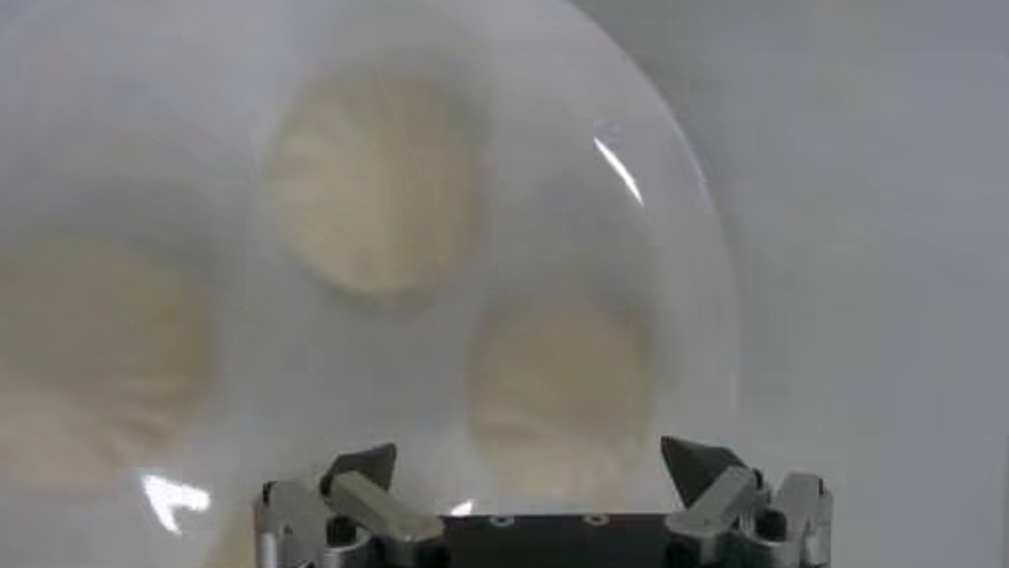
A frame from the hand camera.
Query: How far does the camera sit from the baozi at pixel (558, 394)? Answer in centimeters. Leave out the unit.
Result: 27.3
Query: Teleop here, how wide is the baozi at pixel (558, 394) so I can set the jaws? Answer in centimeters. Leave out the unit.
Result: 7.7
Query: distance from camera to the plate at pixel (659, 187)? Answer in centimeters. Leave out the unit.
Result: 27.6
